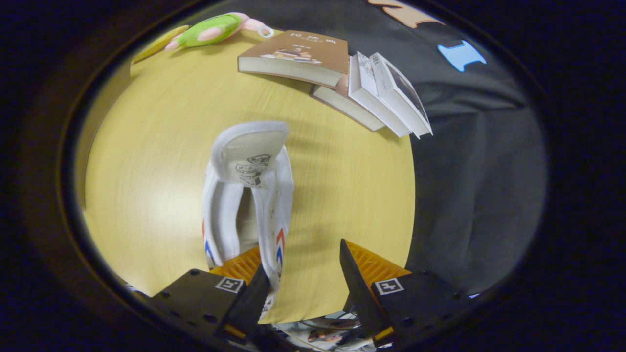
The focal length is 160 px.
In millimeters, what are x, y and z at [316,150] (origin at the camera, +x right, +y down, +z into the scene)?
(-1, -55, 238)

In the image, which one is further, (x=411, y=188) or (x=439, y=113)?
(x=439, y=113)

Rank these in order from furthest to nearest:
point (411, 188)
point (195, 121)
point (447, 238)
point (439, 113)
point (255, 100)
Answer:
1. point (439, 113)
2. point (447, 238)
3. point (411, 188)
4. point (255, 100)
5. point (195, 121)

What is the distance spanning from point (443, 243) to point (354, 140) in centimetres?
62.6

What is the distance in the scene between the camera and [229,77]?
16.8 centimetres

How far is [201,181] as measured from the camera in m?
0.150

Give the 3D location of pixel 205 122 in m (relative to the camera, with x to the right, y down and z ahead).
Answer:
(-0.141, -0.086, 0.154)

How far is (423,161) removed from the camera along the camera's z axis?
697 millimetres

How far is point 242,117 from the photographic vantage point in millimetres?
182

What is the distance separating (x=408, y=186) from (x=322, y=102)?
32.1cm

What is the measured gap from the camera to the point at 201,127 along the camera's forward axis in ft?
0.494

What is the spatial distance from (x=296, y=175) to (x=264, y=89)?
166 millimetres

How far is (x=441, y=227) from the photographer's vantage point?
51.5cm

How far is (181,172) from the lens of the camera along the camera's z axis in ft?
0.447

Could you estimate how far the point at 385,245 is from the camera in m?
0.308

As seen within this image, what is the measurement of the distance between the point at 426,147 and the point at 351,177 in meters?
0.704

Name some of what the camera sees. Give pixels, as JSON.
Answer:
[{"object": "green plush toy", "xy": [210, 30]}, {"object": "white sneaker", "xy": [249, 195]}]

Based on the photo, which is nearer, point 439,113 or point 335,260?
point 335,260
